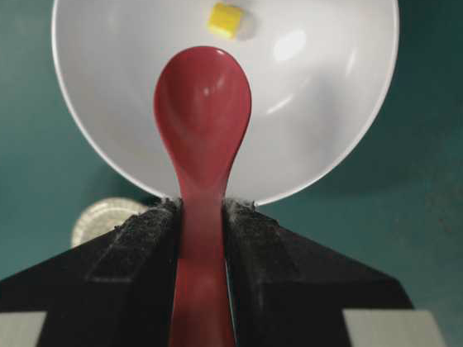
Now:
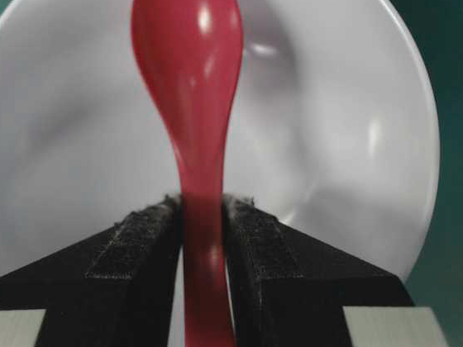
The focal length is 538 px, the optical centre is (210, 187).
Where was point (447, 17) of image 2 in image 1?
out of view
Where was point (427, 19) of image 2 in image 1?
out of view
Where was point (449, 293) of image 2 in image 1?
[411, 131]
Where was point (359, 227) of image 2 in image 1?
[350, 69]
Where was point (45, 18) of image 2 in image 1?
out of view
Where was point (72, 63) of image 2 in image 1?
out of view
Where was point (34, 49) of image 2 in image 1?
out of view
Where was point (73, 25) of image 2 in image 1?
out of view
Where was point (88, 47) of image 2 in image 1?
out of view
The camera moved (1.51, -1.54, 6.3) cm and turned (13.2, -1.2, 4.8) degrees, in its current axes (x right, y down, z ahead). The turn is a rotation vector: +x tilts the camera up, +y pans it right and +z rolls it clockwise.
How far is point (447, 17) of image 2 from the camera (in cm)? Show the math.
In image 1: out of view, so can't triangulate
Estimated depth ≈ 20.2 cm
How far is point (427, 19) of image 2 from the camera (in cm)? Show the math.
In image 1: out of view, so can't triangulate
Estimated depth ≈ 20.4 cm
